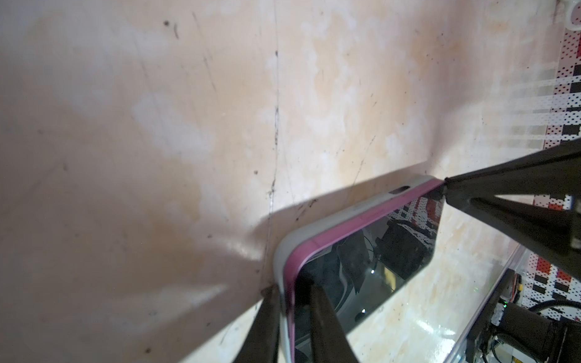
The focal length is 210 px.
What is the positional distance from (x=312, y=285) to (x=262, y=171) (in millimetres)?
52

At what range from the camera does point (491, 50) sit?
19.7 cm

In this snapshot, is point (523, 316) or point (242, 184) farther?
point (523, 316)

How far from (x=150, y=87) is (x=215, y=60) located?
0.073 ft

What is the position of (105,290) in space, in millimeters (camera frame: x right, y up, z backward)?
(-59, -33, -69)

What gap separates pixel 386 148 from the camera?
13.1 cm

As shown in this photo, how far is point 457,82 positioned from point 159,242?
0.228 metres

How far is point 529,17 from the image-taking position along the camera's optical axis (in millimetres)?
245

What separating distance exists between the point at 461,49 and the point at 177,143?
0.217 metres

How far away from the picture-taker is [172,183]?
73 millimetres

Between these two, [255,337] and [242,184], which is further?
[242,184]

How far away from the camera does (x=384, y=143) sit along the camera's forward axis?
0.129 meters

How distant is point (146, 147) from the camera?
6.7 cm

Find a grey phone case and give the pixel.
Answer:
(314, 226)

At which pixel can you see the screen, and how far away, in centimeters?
(379, 253), 12.1 centimeters

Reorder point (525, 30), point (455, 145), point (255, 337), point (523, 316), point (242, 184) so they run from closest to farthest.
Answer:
point (255, 337), point (242, 184), point (455, 145), point (525, 30), point (523, 316)

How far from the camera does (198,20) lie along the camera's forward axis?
0.068 meters

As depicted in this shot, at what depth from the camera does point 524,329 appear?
12.40 inches

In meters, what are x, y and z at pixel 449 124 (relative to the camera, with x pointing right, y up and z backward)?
(0.134, 0.045, -0.172)
